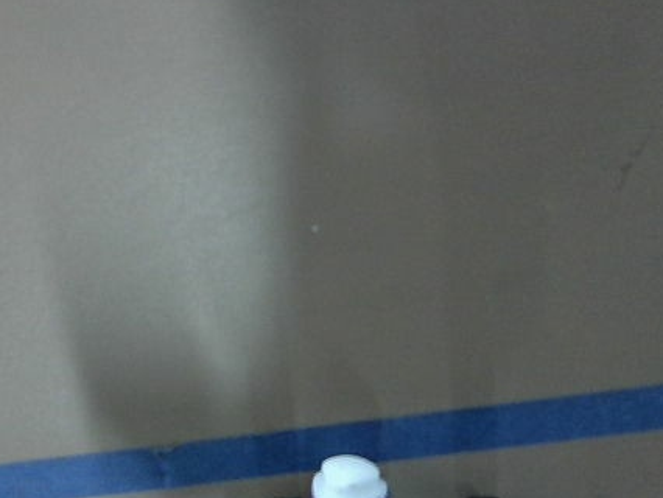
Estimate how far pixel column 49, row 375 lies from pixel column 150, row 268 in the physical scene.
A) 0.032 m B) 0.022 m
A) 0.032 m
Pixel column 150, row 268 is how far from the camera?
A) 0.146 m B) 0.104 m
A) 0.146 m
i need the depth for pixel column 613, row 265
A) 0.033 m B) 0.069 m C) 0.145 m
C) 0.145 m
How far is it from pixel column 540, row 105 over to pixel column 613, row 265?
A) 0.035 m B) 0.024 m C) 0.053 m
A) 0.035 m
